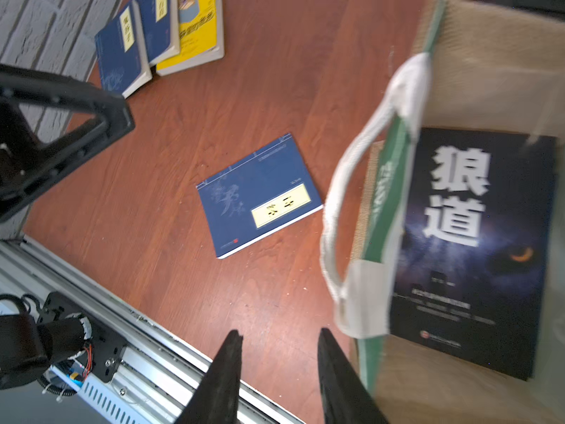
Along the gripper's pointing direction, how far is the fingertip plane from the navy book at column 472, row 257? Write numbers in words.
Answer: Thirteen centimetres
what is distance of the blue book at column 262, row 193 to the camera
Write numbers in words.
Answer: Thirty-nine centimetres
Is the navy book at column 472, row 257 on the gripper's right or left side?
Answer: Right
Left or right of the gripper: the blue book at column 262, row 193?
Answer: Left
